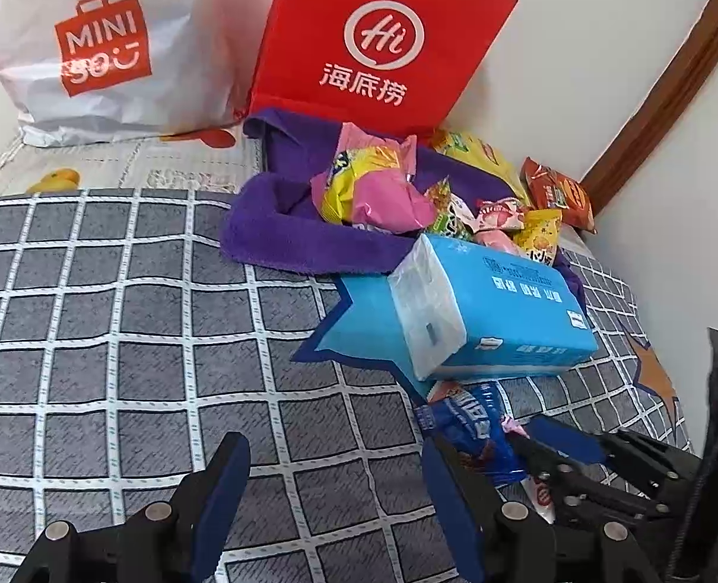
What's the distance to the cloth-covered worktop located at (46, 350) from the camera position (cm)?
Roughly 14.2 centimetres
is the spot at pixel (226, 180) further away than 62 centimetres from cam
No
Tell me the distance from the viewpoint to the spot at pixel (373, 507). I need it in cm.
Roughly 15.8 centimetres
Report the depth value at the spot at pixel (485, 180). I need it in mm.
Roughly 462 millimetres
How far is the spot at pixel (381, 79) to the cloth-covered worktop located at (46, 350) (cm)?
Roughly 39.3 centimetres
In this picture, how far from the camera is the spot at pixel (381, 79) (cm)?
Roughly 35.9 centimetres
